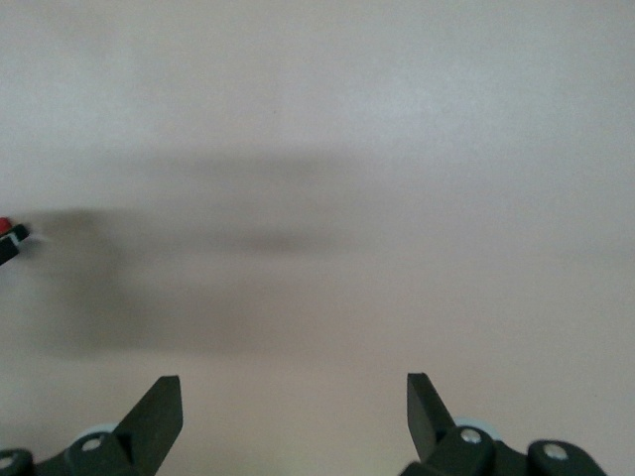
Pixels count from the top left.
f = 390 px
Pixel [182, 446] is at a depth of 67.6 centimeters.
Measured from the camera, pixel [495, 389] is 59.5 centimeters away.
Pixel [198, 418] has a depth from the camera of 65.5 centimeters.
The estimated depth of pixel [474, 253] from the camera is 53.8 centimeters.
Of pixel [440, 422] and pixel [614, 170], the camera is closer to pixel [440, 422].
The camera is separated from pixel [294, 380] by 62.0 centimeters.
